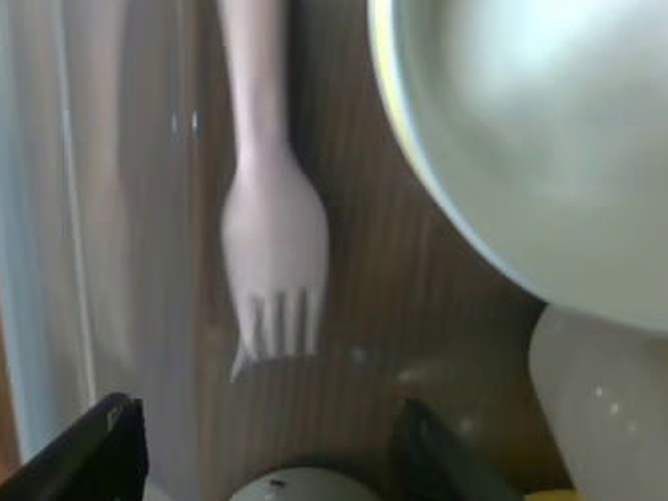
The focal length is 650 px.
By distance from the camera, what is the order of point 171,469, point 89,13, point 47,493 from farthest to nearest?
point 171,469, point 89,13, point 47,493

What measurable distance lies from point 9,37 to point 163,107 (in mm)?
43

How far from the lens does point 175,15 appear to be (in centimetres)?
15.7

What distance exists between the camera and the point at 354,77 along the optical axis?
0.552ft

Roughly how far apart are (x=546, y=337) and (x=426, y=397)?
42 millimetres

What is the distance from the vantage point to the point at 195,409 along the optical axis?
200 mm

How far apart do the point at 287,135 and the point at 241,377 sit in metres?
0.075

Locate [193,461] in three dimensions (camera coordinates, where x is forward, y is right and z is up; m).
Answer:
(0.207, -0.045, -0.067)

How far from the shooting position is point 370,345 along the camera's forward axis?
198 mm

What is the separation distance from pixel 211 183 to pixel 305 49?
4.4 cm

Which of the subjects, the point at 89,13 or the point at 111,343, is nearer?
the point at 89,13

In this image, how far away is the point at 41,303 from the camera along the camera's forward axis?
7.19 inches

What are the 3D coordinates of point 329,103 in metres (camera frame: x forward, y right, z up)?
(0.170, -0.001, 0.039)

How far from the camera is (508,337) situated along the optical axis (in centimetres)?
20.1

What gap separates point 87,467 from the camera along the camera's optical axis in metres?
0.073

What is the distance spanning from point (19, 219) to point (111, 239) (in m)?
0.026

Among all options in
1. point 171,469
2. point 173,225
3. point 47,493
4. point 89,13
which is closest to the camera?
point 47,493

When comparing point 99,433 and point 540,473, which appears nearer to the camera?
point 99,433

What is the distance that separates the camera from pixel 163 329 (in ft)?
0.620

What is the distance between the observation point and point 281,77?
165 mm

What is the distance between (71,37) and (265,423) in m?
0.127

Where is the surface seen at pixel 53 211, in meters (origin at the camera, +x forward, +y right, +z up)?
(0.173, -0.078, 0.011)

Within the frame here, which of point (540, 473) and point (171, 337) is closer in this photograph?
point (171, 337)
